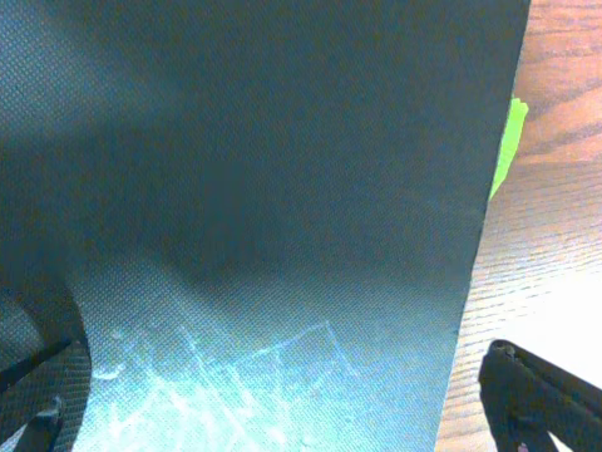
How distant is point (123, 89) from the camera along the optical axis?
0.091 metres

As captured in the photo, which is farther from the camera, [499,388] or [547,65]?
[547,65]

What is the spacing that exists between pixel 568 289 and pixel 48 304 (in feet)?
0.941

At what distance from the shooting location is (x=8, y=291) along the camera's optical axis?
8.9cm

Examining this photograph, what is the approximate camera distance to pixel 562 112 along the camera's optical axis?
0.244 meters

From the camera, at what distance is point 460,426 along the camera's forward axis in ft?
0.820

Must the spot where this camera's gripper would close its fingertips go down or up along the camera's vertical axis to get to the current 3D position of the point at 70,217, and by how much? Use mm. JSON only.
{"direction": "up", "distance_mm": 36}

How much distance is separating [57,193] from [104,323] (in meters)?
0.033

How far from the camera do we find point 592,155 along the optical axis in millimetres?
256

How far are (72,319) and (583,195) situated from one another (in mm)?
285

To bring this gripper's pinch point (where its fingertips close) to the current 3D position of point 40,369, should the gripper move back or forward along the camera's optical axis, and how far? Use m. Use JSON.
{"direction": "back", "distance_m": 0.019}

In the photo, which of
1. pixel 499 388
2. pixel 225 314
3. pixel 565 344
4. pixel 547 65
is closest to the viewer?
pixel 499 388

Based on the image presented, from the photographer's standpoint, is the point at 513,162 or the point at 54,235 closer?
the point at 54,235

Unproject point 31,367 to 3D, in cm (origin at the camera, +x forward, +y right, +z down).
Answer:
(7.4, -5.1, 2.7)

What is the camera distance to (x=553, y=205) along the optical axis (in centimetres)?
25.1

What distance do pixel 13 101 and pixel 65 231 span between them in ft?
0.099

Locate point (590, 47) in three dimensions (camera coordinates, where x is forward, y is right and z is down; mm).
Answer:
(244, 169, -105)

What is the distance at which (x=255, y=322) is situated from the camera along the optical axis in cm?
11.2

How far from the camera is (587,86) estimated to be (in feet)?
0.812

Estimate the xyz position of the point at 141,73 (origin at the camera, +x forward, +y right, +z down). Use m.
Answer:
(0.092, -0.037, -0.035)

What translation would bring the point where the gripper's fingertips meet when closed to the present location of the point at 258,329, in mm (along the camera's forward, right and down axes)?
(18, -7, -6)

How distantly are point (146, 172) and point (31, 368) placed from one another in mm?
47

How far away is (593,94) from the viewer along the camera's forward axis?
25.0 centimetres

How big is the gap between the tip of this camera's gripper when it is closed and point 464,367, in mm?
187

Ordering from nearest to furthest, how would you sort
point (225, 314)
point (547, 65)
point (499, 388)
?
point (499, 388), point (225, 314), point (547, 65)

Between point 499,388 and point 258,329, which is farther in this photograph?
point 258,329

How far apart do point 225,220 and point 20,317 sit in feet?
0.173
